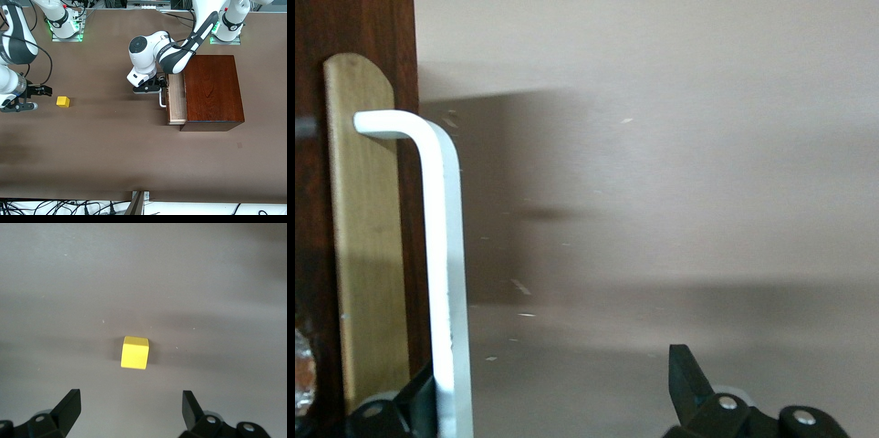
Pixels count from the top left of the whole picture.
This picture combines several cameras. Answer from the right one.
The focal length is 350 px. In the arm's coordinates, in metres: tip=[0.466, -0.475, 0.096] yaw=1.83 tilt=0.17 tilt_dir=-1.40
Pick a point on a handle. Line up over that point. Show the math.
Handle: at (445, 274)
Where the gripper would land: (598, 295)
Error right in the picture ≈ -0.026 m
Error up in the picture ≈ 0.050 m
Picture right, in the arm's axes = (cos(yaw), sin(yaw)) = (cos(1.83), sin(1.83)) = (-0.256, 0.967)
Picture up, in the arm's axes = (-sin(yaw), cos(yaw)) = (-0.967, -0.256)
Move = error right · picture right + error up · picture up = -0.026 · (-0.256, 0.967) + 0.050 · (-0.967, -0.256) = (-0.042, -0.038) m
Goal = tip + move = (0.466, -0.475) + (-0.042, -0.038) = (0.424, -0.513) m
Distance to move = √((-0.042)² + (-0.038)²) = 0.057 m
Already lined up (within 0.02 m)? 0.057 ≥ 0.02, so no
